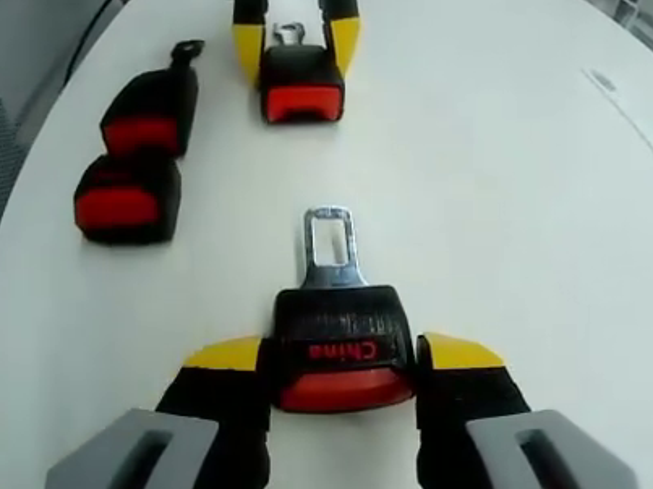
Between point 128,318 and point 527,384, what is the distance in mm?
186

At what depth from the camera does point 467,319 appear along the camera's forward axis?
15.1 cm

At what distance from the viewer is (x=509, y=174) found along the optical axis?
0.674 feet

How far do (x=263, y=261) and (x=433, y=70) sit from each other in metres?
0.22

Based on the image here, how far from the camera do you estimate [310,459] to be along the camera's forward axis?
0.12 m

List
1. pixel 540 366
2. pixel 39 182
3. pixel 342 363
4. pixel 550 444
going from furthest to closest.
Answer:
pixel 39 182
pixel 540 366
pixel 342 363
pixel 550 444

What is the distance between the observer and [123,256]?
150 millimetres

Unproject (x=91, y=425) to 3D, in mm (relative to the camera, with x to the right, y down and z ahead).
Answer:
(-99, 82, 107)

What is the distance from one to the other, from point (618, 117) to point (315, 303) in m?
0.40

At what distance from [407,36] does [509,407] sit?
322 millimetres

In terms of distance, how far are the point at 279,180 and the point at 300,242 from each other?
41 mm

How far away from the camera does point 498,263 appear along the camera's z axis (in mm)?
170

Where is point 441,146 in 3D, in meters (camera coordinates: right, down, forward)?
(0.077, -0.064, 0.212)

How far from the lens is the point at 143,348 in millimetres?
130

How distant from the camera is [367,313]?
0.12 meters

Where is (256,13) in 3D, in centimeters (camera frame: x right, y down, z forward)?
(-4.5, -14.3, 17.7)

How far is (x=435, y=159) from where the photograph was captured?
0.676 ft

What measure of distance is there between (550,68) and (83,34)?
0.52 metres

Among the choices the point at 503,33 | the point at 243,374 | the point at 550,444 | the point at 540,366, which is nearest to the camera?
the point at 550,444

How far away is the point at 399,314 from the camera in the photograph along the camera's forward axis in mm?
125

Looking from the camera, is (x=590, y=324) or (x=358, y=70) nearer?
(x=590, y=324)

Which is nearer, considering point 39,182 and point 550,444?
point 550,444

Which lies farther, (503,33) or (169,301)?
(503,33)
